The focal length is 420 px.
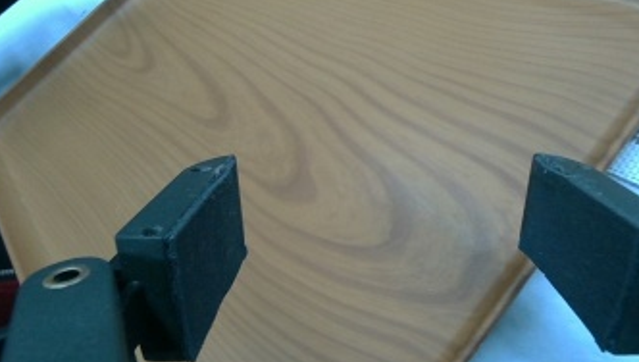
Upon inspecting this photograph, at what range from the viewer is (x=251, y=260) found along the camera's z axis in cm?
17.1

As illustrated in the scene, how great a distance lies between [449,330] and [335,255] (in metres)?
0.049

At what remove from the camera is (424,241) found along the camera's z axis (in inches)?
5.63

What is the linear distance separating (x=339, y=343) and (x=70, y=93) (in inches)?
11.17

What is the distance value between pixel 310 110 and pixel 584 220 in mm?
142

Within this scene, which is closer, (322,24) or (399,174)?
(399,174)

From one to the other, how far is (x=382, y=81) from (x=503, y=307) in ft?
0.378

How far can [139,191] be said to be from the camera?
0.226 m

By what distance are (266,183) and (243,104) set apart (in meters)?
0.058

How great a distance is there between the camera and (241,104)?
22.7cm

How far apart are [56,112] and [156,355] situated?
0.957 ft

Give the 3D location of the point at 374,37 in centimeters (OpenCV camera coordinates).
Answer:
(2.8, -7.2, 21.0)

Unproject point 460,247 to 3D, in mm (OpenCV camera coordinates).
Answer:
(48, 22, 136)

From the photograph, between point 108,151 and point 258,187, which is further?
point 108,151

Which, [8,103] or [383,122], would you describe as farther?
[8,103]

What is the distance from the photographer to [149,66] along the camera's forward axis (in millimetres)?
291

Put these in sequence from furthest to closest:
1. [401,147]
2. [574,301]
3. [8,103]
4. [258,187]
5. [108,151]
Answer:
[8,103]
[108,151]
[258,187]
[401,147]
[574,301]

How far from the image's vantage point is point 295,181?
0.183 meters

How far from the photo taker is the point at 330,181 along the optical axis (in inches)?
6.87

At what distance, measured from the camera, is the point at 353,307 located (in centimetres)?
14.3

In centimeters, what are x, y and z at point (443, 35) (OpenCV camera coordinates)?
(5.8, -6.7, 19.0)

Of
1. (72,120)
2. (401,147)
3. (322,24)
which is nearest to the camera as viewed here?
(401,147)

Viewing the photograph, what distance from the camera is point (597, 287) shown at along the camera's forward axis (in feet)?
0.249
